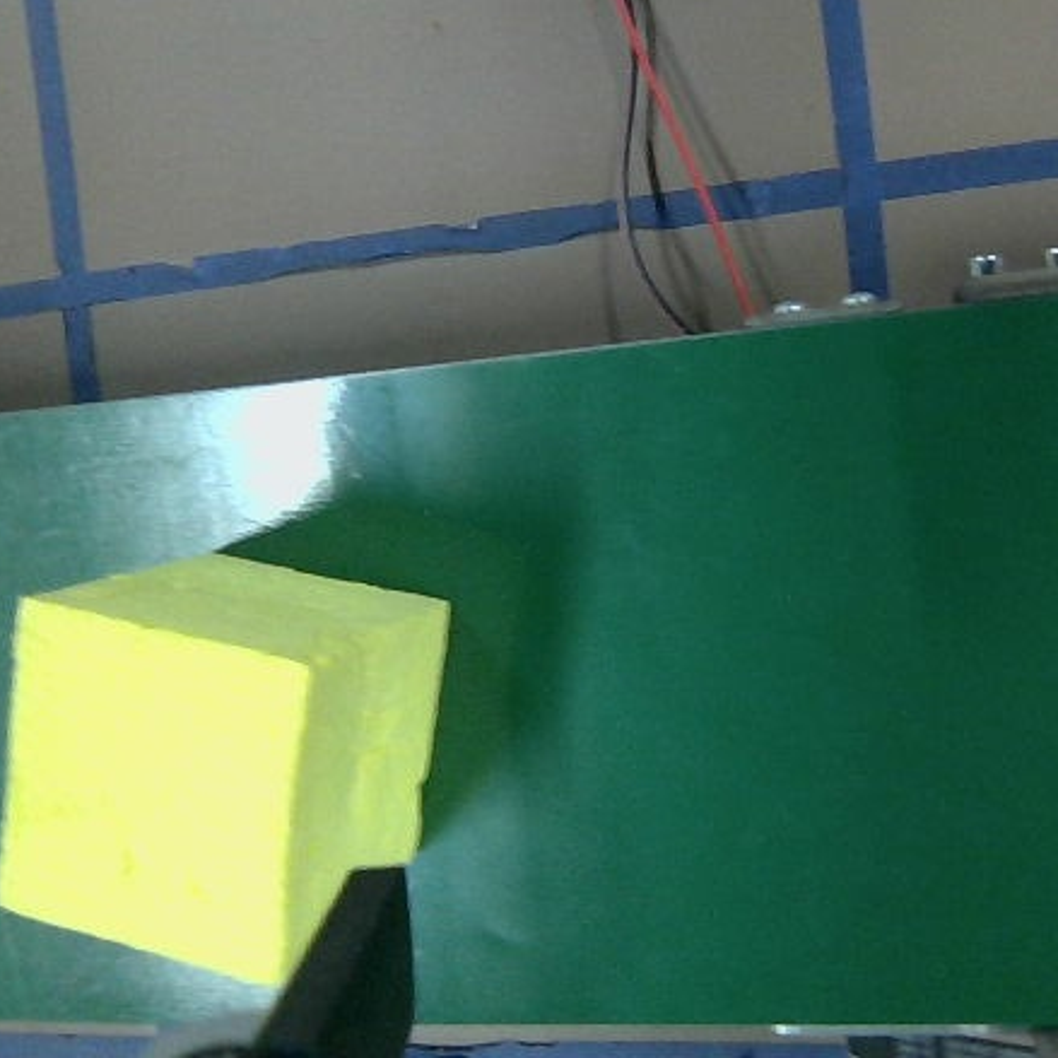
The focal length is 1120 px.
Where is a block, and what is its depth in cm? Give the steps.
Position in the image: (213, 779)
Opposite edges: (7, 739), (420, 800)
Size in pixels = sqrt((420 - 7)**2 + (800 - 739)**2) = 417 px
Real size ~ 8.3 cm
Distance from the camera = focal length * real size / size in pixels = 1120 * 8.3 / 417 = 22.3 cm
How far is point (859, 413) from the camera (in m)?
0.229
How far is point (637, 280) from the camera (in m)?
0.306
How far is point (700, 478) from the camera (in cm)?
23.7
